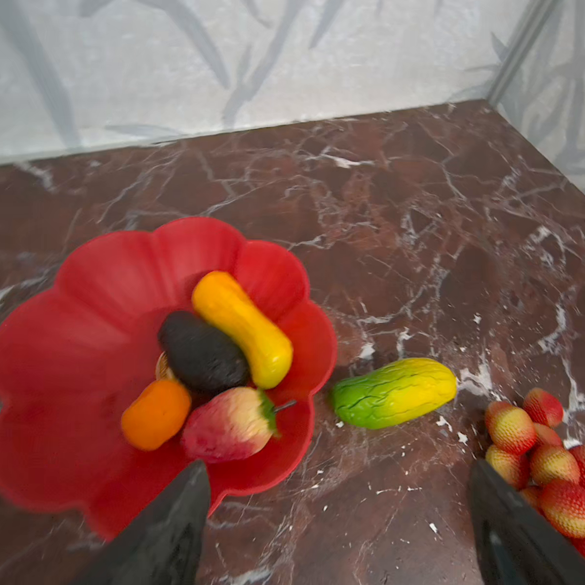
[INFO] the red fruit bowl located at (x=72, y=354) left-right relation to gripper: left
[INFO] TCP lateral offset to the dark avocado: left by 103 millimetres
[INFO] gripper tip distance to the yellow-orange gourd located at (x=221, y=301): 235 millimetres
